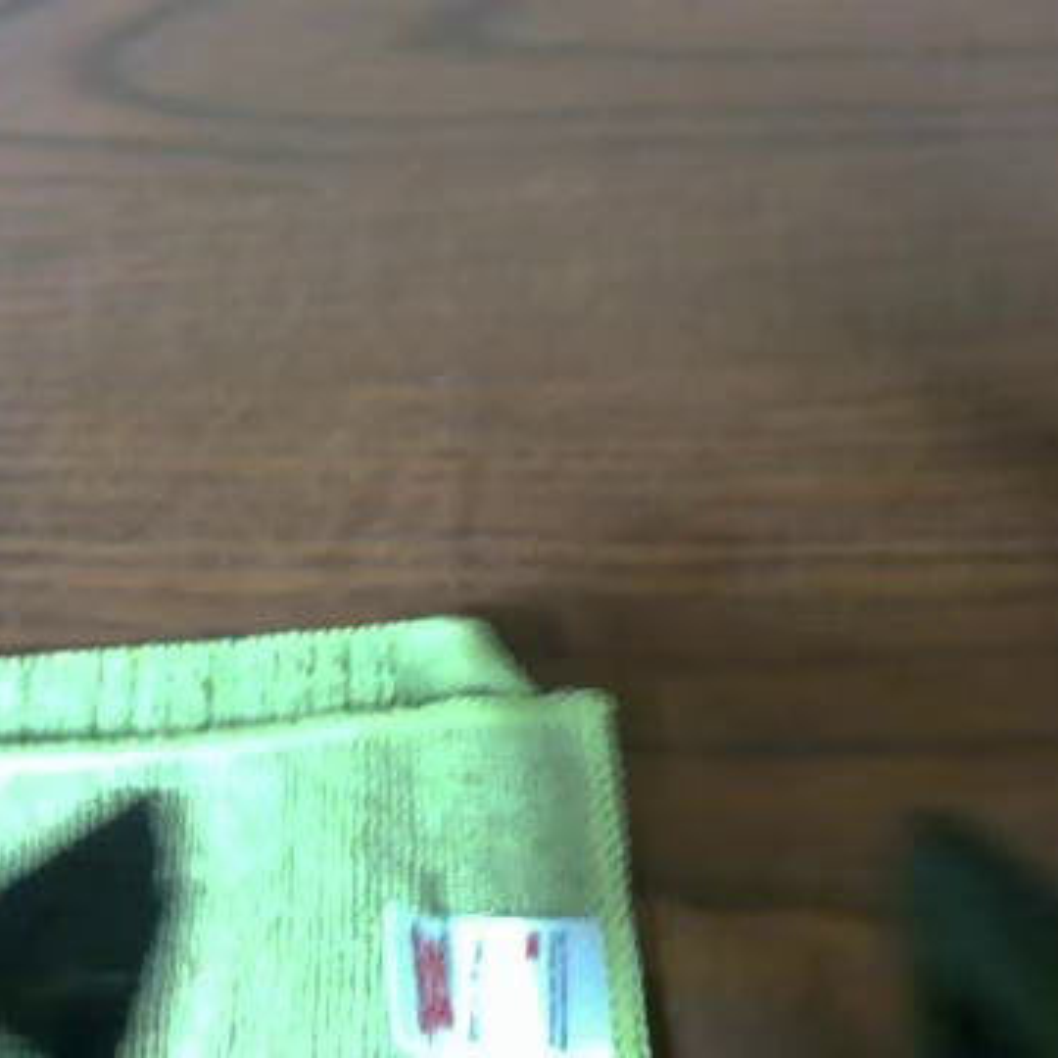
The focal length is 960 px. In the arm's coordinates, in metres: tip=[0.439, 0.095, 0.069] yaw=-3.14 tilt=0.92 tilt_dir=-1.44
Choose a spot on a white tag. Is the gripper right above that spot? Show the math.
White tag: pixel (512, 985)
Going straight down, the gripper lands at: (600, 934)
Error right in the picture ≈ -0.015 m
Error up in the picture ≈ -0.008 m
Picture right, in the arm's axes = (cos(yaw), sin(yaw)) = (cos(-3.14), sin(-3.14)) = (-1.000, -0.002)
Picture up, in the arm's axes = (-sin(yaw), cos(yaw)) = (0.002, -1.000)
Move = error right × picture right + error up × picture up = -0.015 × (-1.000, -0.002) + (-0.008) × (0.002, -1.000) = (0.015, 0.008) m
Goal = tip + move = (0.439, 0.095) + (0.015, 0.008) = (0.454, 0.103) m
Distance to move = √(0.015² + 0.008²) = 0.017 m
Lined up (within 0.02 m)? 0.017 < 0.02, so yes
